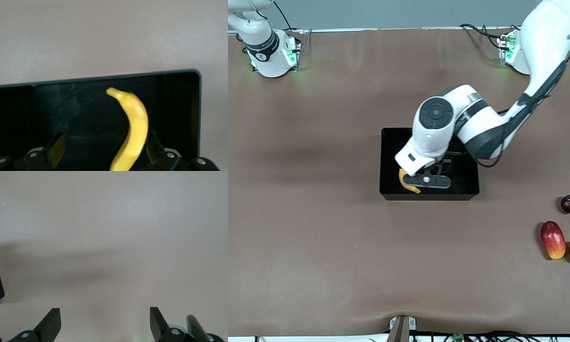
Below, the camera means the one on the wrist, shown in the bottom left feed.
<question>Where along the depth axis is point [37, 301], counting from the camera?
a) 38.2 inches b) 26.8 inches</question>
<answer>b</answer>
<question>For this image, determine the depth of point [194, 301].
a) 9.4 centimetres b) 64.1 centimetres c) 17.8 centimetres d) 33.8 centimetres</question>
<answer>b</answer>
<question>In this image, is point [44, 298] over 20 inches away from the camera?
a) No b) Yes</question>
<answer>b</answer>
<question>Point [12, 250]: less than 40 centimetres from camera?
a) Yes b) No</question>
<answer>b</answer>
